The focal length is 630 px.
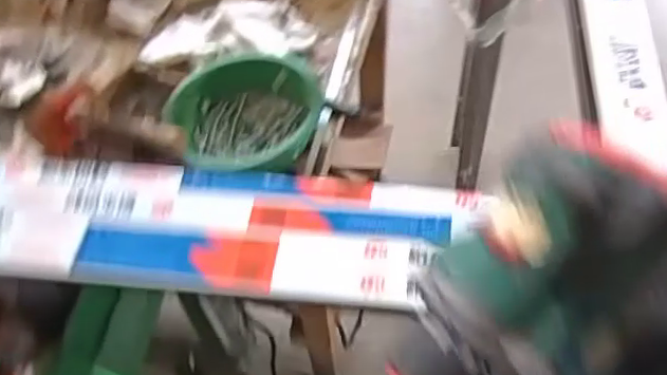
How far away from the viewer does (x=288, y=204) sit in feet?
1.617

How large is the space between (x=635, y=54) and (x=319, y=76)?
529 mm

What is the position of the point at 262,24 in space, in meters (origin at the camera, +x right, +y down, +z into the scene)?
(-0.117, -0.269, 1.032)

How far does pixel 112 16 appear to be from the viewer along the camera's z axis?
1.117 meters

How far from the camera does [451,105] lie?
1616 millimetres

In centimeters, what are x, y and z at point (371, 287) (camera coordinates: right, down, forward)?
(2.7, 7.1, 44.3)

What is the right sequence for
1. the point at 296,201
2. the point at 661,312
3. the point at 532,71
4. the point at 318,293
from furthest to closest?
the point at 532,71 > the point at 296,201 > the point at 318,293 > the point at 661,312

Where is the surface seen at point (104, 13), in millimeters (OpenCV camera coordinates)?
(-422, -320, 1142)

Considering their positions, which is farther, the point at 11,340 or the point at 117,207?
the point at 11,340

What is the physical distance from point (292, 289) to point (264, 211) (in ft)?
0.246

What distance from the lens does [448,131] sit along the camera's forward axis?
5.427ft

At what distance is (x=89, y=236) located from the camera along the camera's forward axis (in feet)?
1.602

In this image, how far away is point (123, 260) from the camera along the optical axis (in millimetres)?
471

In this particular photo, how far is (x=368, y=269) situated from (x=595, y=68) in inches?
11.40

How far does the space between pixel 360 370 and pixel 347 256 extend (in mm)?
683

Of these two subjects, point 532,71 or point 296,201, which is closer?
point 296,201

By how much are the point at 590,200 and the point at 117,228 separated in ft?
1.304

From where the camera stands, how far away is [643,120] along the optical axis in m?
0.522

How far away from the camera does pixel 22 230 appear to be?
0.493 m

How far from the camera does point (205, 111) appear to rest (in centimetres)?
96.1

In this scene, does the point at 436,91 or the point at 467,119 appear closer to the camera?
the point at 467,119

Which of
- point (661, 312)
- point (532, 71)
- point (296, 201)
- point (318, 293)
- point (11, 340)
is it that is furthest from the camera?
point (532, 71)

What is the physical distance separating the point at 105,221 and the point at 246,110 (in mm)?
477
